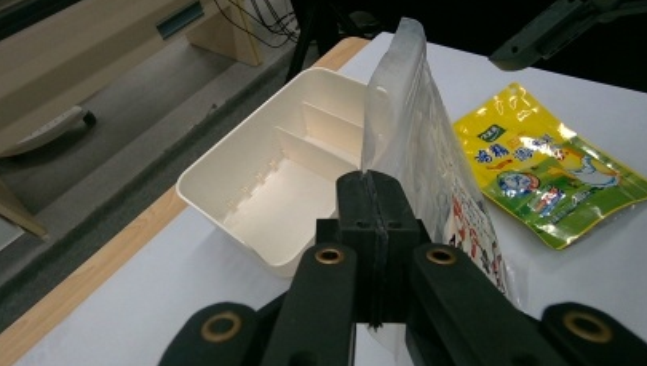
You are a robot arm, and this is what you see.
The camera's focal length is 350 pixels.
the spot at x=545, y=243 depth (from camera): 35 centimeters
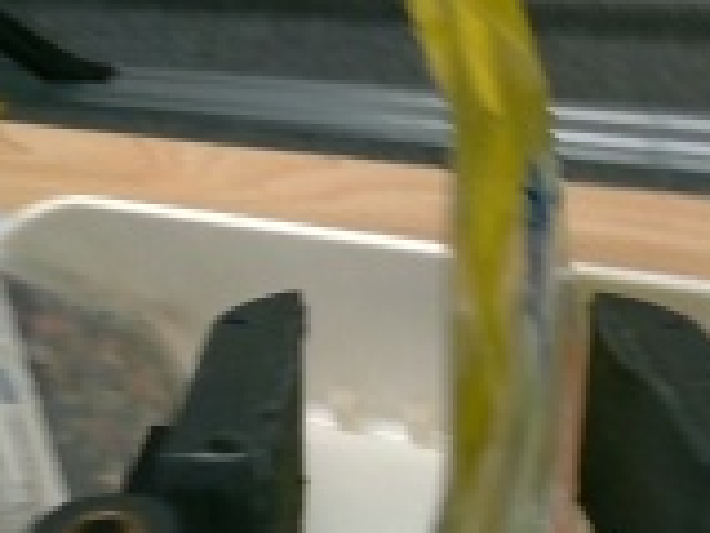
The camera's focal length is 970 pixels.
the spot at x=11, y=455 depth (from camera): 20 centimeters
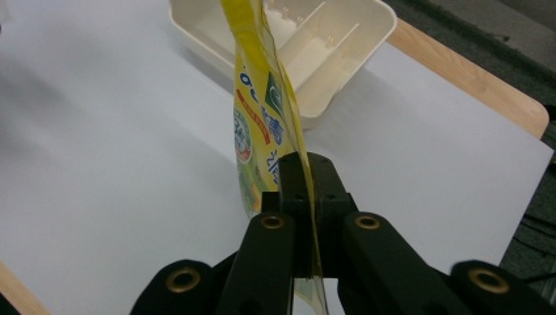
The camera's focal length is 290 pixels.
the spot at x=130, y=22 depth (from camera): 39 centimeters
